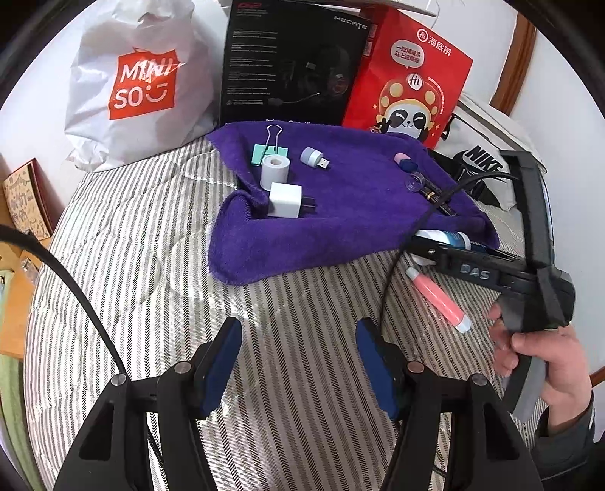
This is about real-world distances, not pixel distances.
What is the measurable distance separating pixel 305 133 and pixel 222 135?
12.1 cm

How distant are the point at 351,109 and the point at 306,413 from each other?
1.361 feet

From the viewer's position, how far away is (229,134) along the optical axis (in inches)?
9.76

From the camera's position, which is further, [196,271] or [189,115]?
[189,115]

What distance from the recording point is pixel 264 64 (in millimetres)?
238

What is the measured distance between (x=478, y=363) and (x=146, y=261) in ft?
1.063

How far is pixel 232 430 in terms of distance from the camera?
111mm

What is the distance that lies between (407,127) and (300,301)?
1.286 ft

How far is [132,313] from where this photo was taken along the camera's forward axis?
0.142 m

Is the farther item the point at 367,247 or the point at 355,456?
the point at 367,247

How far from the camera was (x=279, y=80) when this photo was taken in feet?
0.872

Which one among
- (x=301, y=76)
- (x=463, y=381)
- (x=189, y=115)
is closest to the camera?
(x=463, y=381)

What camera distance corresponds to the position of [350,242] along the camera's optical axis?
0.630 ft

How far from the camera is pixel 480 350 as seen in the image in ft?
0.549

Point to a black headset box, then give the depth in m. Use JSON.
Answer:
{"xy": [291, 64], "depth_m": 0.246}

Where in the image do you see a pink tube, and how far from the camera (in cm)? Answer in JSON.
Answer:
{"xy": [438, 300], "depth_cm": 18.5}

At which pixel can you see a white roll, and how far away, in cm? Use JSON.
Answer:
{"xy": [274, 172], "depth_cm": 22.1}

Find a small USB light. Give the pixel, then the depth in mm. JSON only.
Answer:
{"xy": [313, 156], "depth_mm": 265}

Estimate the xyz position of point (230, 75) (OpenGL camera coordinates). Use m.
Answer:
(-0.095, 0.265, -0.241)

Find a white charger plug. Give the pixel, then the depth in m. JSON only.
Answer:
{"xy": [284, 199], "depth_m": 0.198}

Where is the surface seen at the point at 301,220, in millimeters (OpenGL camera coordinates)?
(3, 31, -172)

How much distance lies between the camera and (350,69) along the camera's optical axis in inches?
10.44

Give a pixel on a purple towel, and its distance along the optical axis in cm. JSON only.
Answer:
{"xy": [340, 211], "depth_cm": 23.7}
